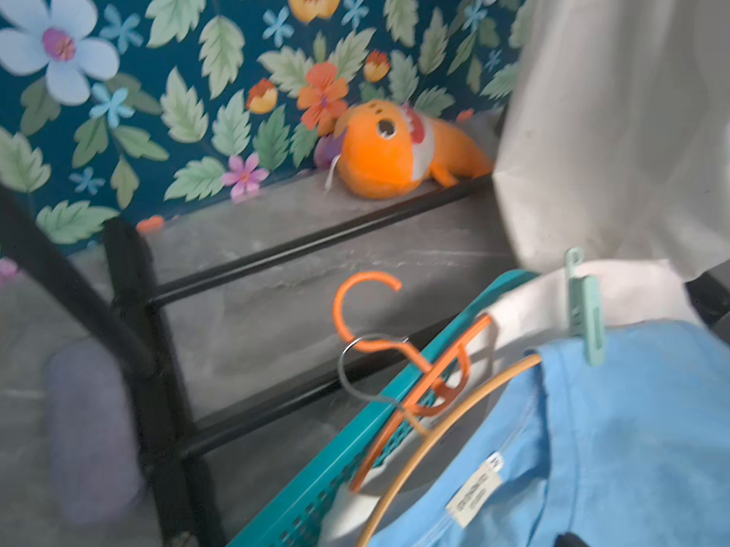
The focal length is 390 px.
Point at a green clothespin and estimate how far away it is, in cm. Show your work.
Pixel: (585, 300)
Opposite edges: (578, 248), (591, 365)
Size in pixels = √((591 − 578)² + (365 − 248)²) = 118 px
Real size ≈ 7.8 cm
Depth = focal length × real size ÷ size in pixels = 390 × 7.8 ÷ 118 = 25.8 cm
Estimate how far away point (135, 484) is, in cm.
30.5
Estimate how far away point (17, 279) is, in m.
0.433
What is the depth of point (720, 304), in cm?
42.0
